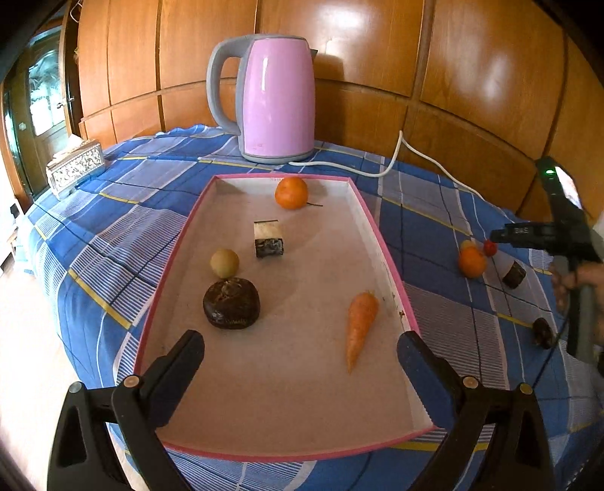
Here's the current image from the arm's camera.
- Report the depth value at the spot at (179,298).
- about 17.5 centimeters
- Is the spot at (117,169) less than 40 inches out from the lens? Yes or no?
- yes
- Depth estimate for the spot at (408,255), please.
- about 24.1 centimeters
